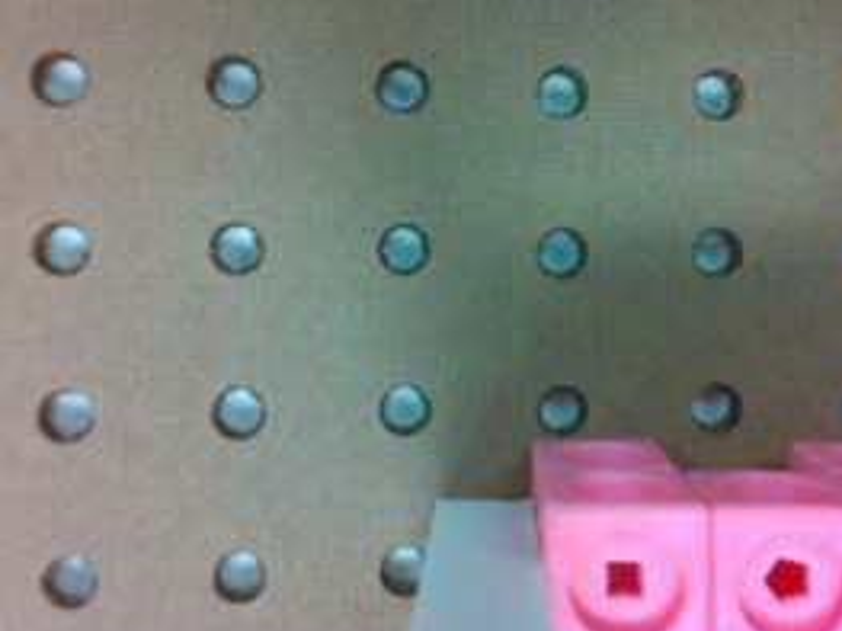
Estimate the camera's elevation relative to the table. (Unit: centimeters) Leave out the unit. 15
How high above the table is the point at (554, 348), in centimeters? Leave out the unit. 0
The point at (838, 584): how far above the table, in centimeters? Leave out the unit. 4
